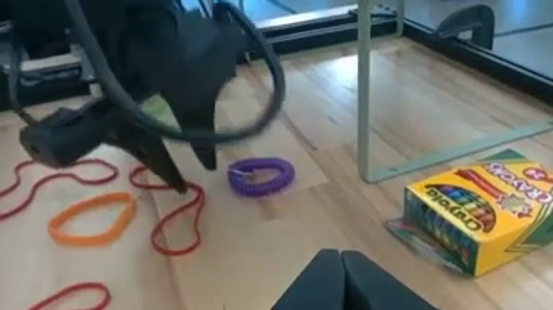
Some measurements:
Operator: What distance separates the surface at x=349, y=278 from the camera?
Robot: About 8.7 cm.
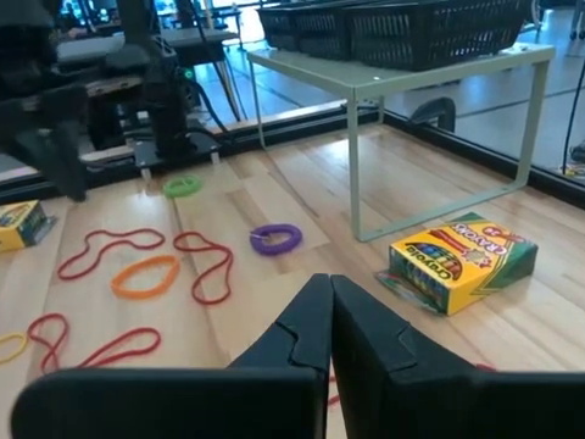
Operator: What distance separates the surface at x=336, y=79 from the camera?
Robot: About 35.6 cm.
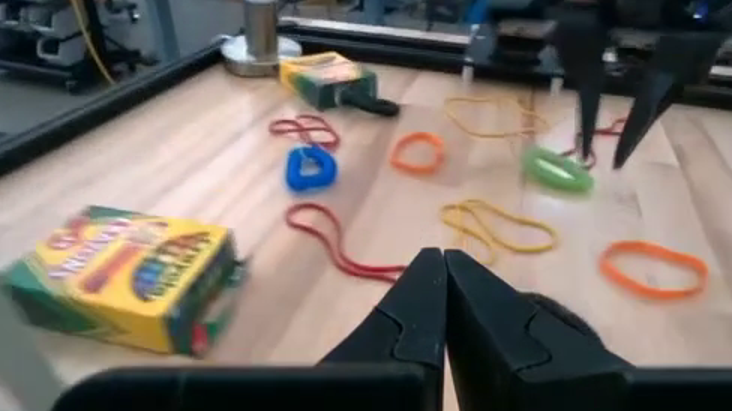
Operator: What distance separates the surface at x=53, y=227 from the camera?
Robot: About 34.1 cm.
